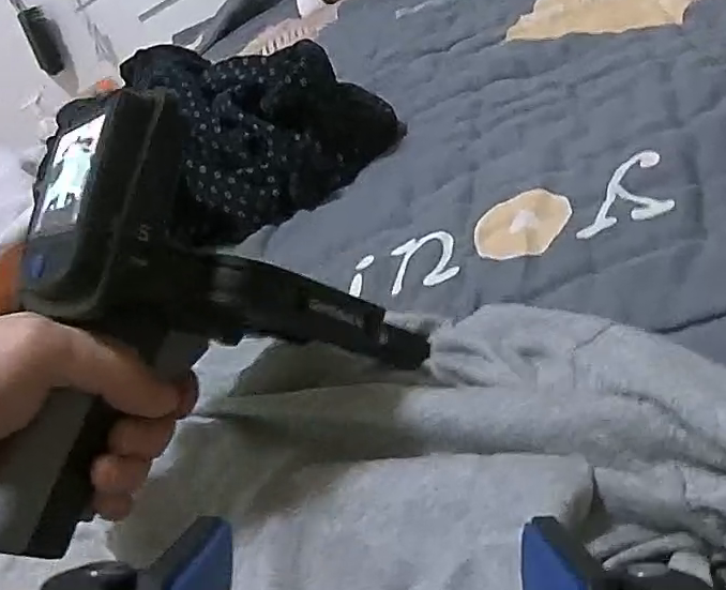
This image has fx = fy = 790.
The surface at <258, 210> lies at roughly 60 centimeters from the camera.
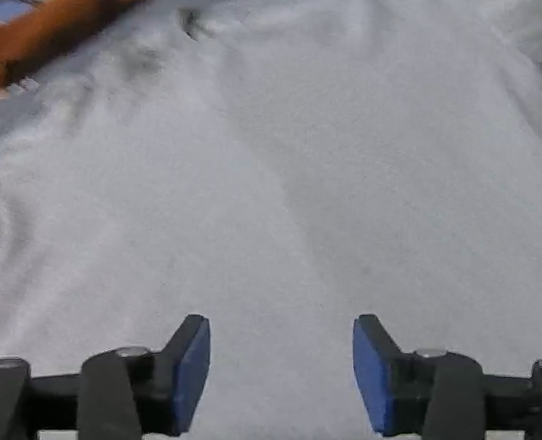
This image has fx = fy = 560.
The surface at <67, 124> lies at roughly 51 centimeters from the camera.
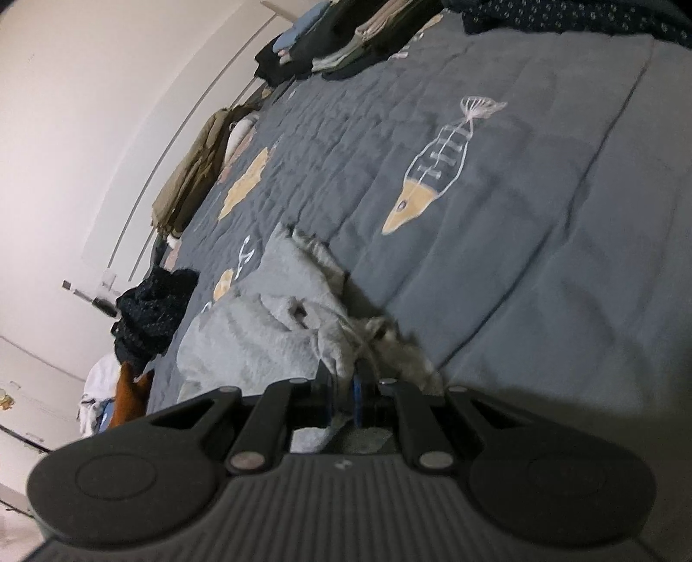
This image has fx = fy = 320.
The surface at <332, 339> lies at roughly 14 centimeters from the camera.
